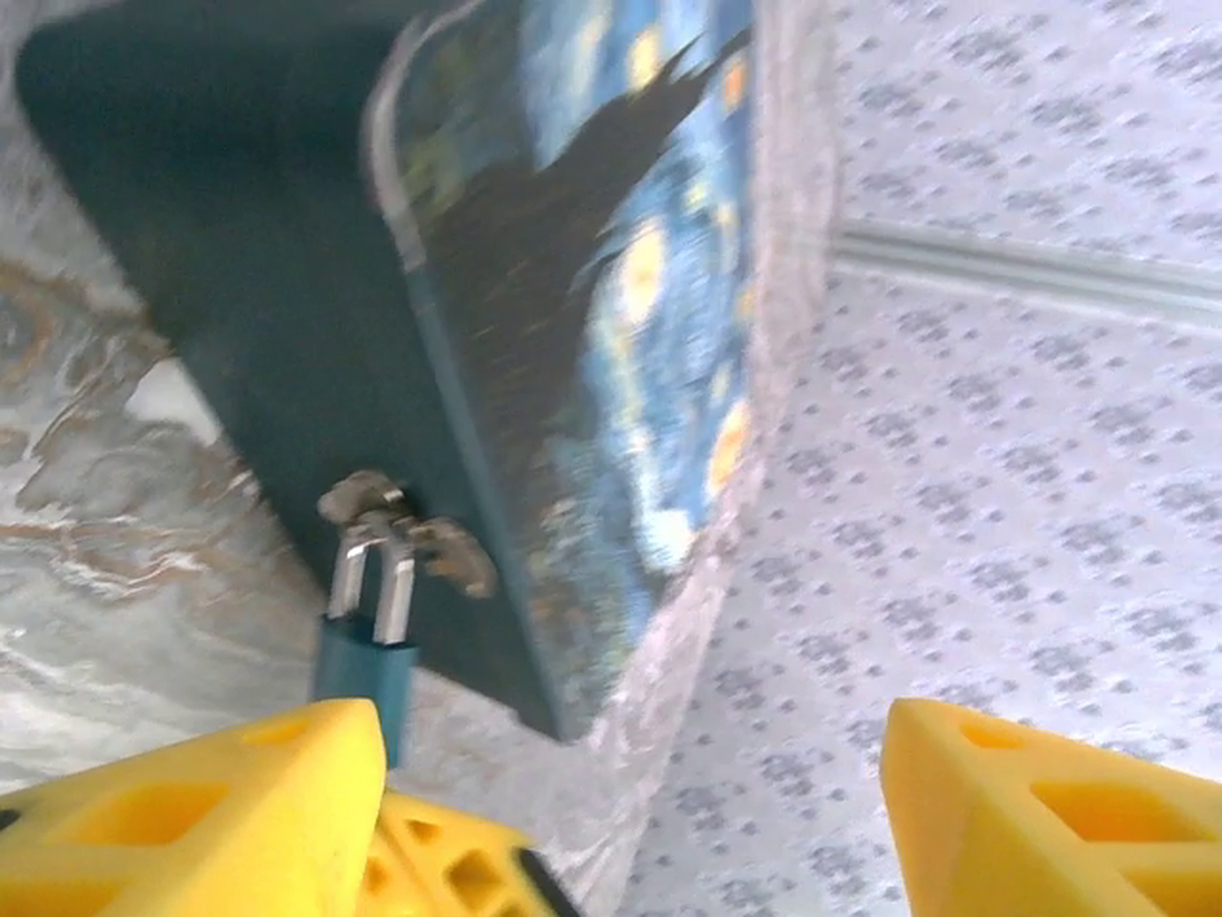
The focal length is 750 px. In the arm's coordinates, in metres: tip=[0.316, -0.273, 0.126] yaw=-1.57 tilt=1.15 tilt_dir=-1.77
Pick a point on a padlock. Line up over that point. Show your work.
Padlock: pixel (367, 663)
Where the gripper would land: (51, 503)
Error right in the picture ≈ 0.012 m
Error up in the picture ≈ -0.029 m
Picture right, in the arm's axes = (cos(yaw), sin(yaw)) = (cos(-1.57), sin(-1.57)) = (0.001, -1.000)
Picture up, in the arm's axes = (-sin(yaw), cos(yaw)) = (1.000, 0.001)
Move = error right × picture right + error up × picture up = 0.012 × (0.001, -1.000) + (-0.029) × (1.000, 0.001) = (-0.029, -0.012) m
Goal = tip + move = (0.316, -0.273) + (-0.029, -0.012) = (0.287, -0.285) m
Length of the move = √((-0.029)² + (-0.012)²) = 0.031 m
Lined up already (within 0.02 m)? 0.031 ≥ 0.02, so no
